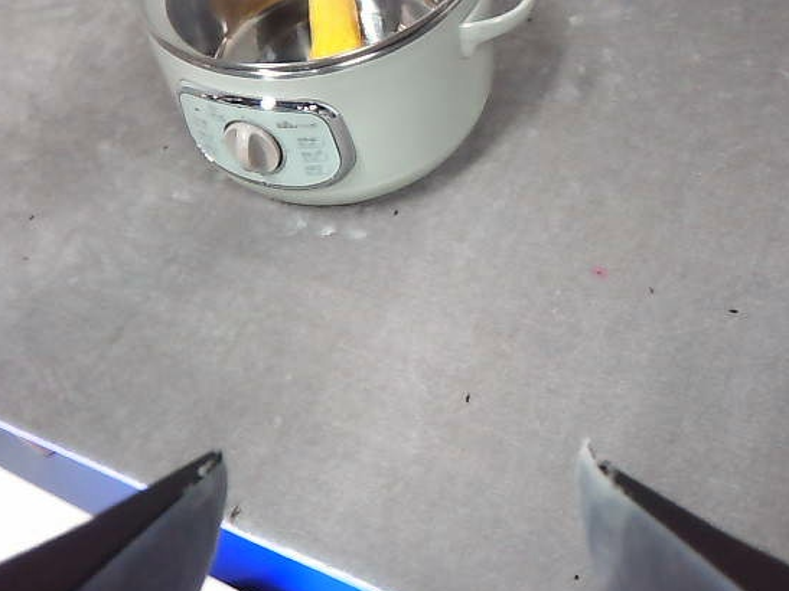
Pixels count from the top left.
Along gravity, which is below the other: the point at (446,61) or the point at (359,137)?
The point at (359,137) is lower.
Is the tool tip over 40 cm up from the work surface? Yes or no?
No.
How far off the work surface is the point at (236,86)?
Its height is 12.6 cm.
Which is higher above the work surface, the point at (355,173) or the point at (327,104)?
It's the point at (327,104).
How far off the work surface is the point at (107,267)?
Its height is 0.0 cm.
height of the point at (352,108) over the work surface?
It's 10.6 cm up.
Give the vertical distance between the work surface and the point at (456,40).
It's 11.2 cm up.
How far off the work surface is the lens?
The camera is at 38.9 cm.
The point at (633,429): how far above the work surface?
It's 0.0 cm up.
